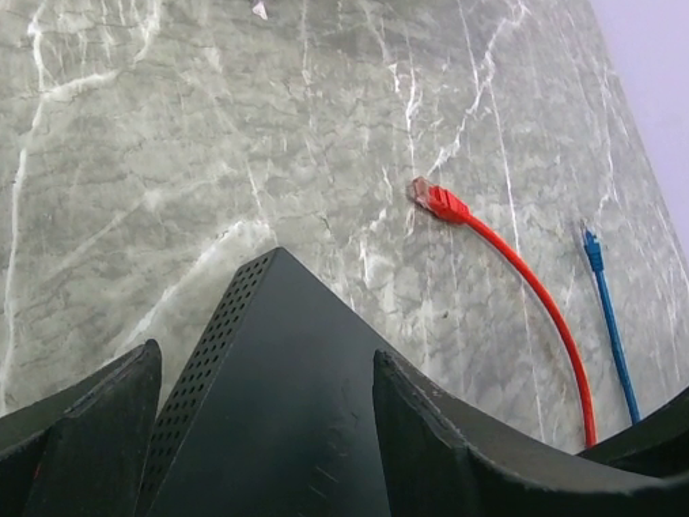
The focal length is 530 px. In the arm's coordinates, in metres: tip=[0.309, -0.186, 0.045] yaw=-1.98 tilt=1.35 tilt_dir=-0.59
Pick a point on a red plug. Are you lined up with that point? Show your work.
Red plug: at (434, 197)
Spot straight below the gripper: (250, 364)
Error right in the picture ≈ 0.133 m
Error up in the picture ≈ 0.125 m
Picture right, in the arm's axes = (cos(yaw), sin(yaw)) = (cos(-1.98), sin(-1.98)) = (-0.398, -0.917)
Picture up, in the arm's axes = (-sin(yaw), cos(yaw)) = (0.917, -0.398)
Move = error right * picture right + error up * picture up = 0.133 * (-0.398, -0.917) + 0.125 * (0.917, -0.398) = (0.062, -0.172) m
Goal = tip + move = (0.309, -0.186) + (0.062, -0.172) = (0.371, -0.358) m
Distance to move = sqrt(0.062^2 + (-0.172)^2) = 0.183 m
Lined up (within 0.02 m)? 0.183 >= 0.02, so no
